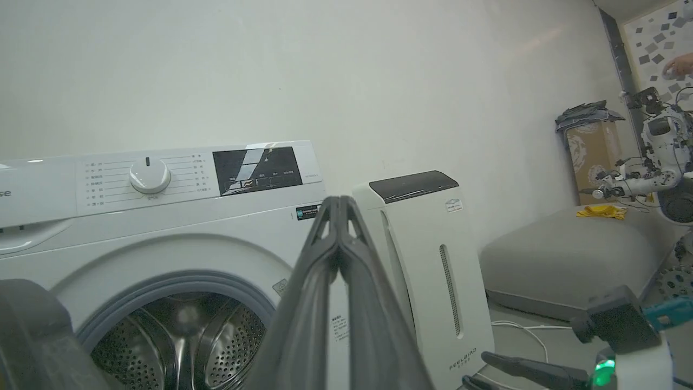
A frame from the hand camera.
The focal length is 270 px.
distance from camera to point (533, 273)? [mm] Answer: approx. 1165 millimeters
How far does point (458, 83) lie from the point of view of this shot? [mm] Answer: approx. 1346 millimeters
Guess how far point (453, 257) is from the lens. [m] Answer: approx. 0.904 meters
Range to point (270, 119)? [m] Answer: approx. 0.914 meters
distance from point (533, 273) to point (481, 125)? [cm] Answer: approx. 76.2 centimeters
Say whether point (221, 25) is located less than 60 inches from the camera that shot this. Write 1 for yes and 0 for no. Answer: 1
